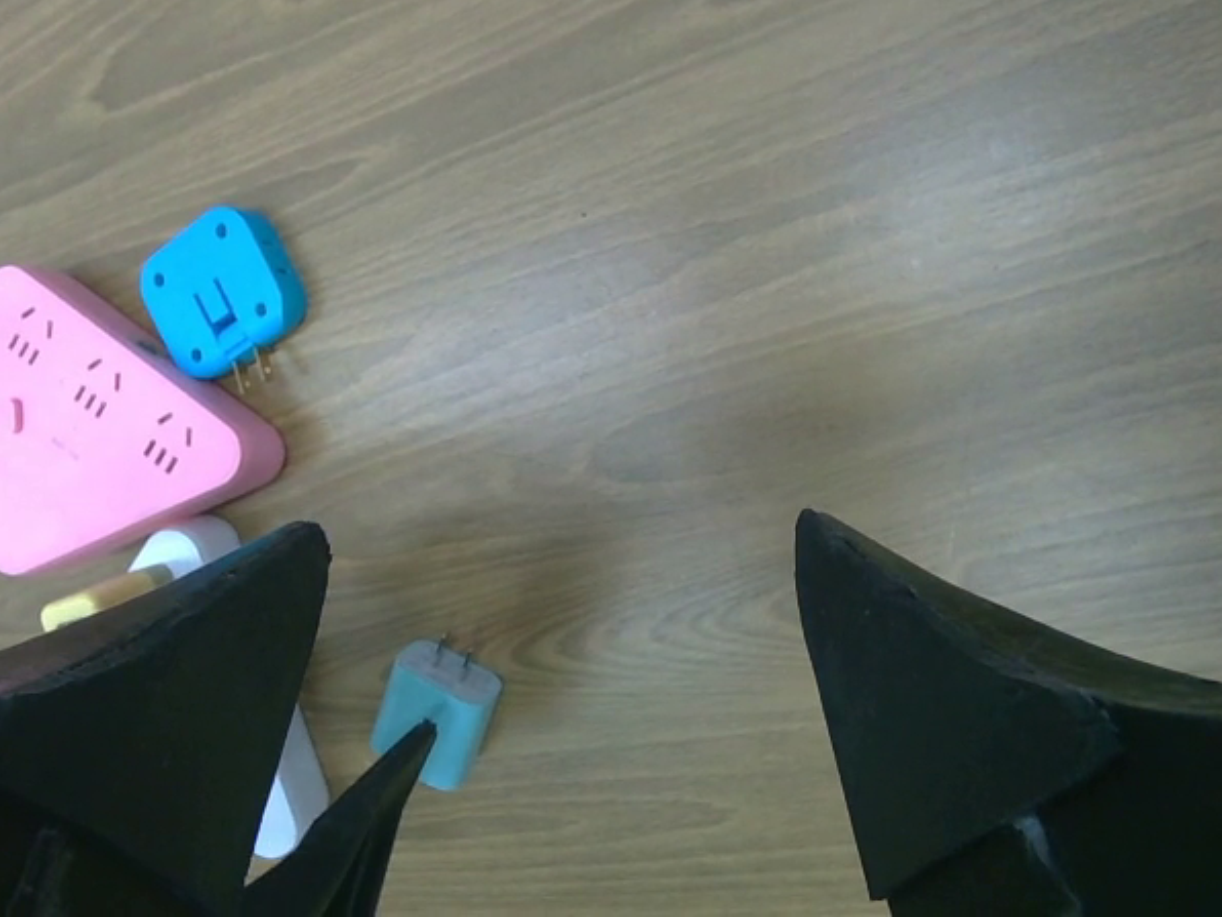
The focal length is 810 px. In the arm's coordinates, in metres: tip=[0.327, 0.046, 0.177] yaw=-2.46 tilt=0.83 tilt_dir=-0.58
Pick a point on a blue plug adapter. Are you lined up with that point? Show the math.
Blue plug adapter: at (222, 294)
Spot straight below the gripper: (708, 445)
Offset right in the image ≈ -0.196 m
Offset up in the image ≈ 0.060 m
Image right, in the arm's axes = (cos(yaw), sin(yaw)) = (cos(-2.46), sin(-2.46)) = (-0.777, -0.630)
Image up, in the arm's axes = (-sin(yaw), cos(yaw)) = (0.630, -0.777)
Move = offset right × image right + offset up × image up = -0.196 × (-0.777, -0.630) + 0.060 × (0.630, -0.777) = (0.190, 0.077) m
Target = tip + move = (0.327, 0.046) + (0.190, 0.077) = (0.517, 0.123) m
Length of the move = √(0.190² + 0.077²) = 0.205 m
Lined up (within 0.02 m)? 0.205 ≥ 0.02, so no
